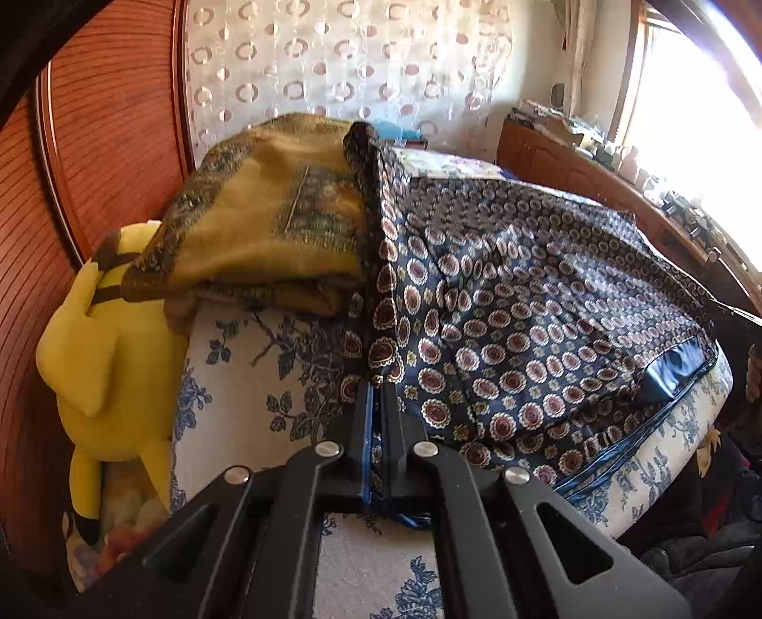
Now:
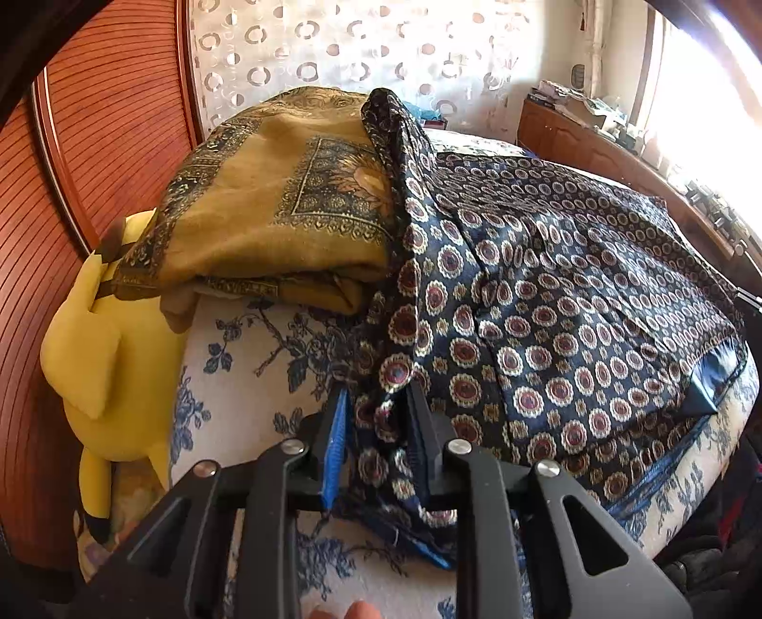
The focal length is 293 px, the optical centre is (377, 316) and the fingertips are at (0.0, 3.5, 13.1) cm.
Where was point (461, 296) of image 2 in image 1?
[430, 300]
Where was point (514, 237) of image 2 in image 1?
[473, 253]
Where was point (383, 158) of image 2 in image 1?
[360, 184]
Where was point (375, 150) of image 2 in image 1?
[353, 177]
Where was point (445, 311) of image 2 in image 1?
[420, 312]
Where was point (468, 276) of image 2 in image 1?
[432, 284]
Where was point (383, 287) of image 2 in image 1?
[359, 292]
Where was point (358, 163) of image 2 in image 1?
[339, 189]
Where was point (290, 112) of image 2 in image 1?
[280, 139]
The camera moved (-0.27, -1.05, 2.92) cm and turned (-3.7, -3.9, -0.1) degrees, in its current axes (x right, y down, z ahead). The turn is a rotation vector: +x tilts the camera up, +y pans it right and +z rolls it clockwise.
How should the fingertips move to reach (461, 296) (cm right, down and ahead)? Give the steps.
Match in image 1: (430, 300)
Lens distortion: too large to triangulate
Depth by eye: about 14.7 cm
Right of the camera = (x - centre x) * depth / focal length = (461 - 377) * 14.7 / 293 = 4.2 cm
Down from the camera = (y - centre y) * depth / focal length = (296 - 316) * 14.7 / 293 = -1.0 cm
Offset = (right, down, depth) - fingertips = (4.2, -1.0, 14.7) - (0.0, 3.5, 13.1) = (4.2, -4.5, 1.6) cm
If I closed now, would that point be between the fingertips? no
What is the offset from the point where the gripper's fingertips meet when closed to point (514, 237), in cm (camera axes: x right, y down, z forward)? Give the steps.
Match in image 1: (473, 253)
Lens distortion: too large to triangulate
Depth by eye: about 17.4 cm
Right of the camera: about 9.0 cm
Down from the camera: about -5.3 cm
Offset = (right, down, depth) - fingertips = (9.0, -5.3, 17.4) - (0.0, 3.5, 13.1) = (9.0, -8.8, 4.3) cm
If I closed now, would that point be between the fingertips? no
